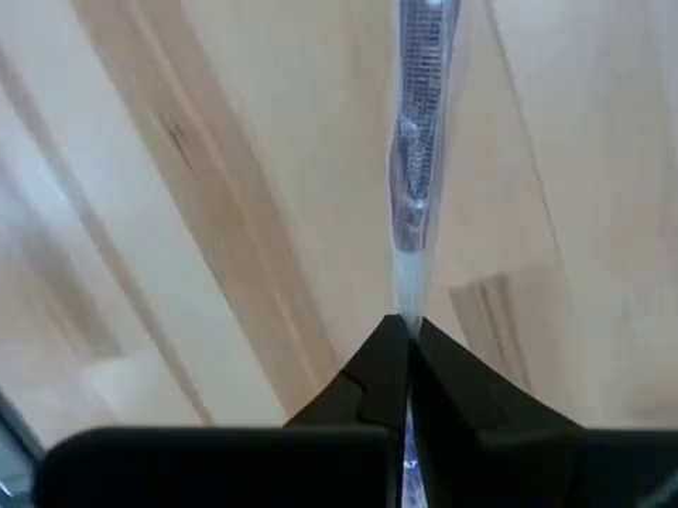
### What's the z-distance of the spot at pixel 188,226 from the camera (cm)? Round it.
That's 19 centimeters.

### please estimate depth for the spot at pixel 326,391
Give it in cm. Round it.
The depth is 7 centimeters.

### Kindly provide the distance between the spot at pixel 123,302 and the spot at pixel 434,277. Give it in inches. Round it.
Close to 5 inches.

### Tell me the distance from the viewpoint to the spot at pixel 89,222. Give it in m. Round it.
Somewhere near 0.19 meters.

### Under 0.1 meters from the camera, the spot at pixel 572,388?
no

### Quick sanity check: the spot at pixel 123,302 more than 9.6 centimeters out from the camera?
yes

